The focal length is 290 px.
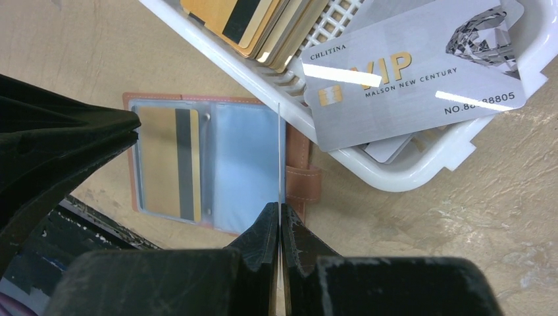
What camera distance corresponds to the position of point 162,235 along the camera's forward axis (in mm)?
254

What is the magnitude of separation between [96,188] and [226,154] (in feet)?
0.530

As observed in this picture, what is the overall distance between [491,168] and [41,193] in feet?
0.749

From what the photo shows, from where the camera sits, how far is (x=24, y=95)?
0.492 feet

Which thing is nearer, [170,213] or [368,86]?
[368,86]

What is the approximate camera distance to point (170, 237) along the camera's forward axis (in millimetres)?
251

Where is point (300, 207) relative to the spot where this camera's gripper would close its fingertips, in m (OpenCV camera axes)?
(0.013, 0.005, 0.049)

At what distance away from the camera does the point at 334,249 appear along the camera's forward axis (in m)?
0.198

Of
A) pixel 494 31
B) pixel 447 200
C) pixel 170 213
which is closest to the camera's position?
pixel 494 31

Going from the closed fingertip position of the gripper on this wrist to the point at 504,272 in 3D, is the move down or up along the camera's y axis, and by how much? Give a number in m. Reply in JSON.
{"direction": "down", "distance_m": 0.037}

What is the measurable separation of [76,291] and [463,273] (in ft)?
0.141

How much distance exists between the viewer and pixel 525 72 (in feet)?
0.364

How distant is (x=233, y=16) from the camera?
16.0cm

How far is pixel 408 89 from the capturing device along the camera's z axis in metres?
0.126

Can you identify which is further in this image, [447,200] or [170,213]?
[170,213]

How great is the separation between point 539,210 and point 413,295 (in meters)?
0.173

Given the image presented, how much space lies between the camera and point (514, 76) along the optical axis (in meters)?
0.111

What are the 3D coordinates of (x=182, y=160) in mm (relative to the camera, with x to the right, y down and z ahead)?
(-76, -1, 214)

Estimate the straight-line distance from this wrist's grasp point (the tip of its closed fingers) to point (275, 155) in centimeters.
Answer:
4.6

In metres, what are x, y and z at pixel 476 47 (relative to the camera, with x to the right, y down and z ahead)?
(0.080, -0.047, 0.117)

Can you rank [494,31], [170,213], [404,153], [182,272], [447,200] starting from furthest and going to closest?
[170,213] → [447,200] → [404,153] → [494,31] → [182,272]

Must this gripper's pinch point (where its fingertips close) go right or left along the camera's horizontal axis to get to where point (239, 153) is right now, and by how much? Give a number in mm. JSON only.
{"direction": "left", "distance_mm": 29}

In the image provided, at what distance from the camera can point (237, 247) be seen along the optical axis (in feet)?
0.281

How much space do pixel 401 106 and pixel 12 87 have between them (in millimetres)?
195

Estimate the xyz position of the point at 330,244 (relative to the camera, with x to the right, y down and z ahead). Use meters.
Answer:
(0.032, 0.057, 0.198)

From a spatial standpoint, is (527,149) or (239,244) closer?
(239,244)

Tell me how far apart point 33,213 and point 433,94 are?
0.614 ft
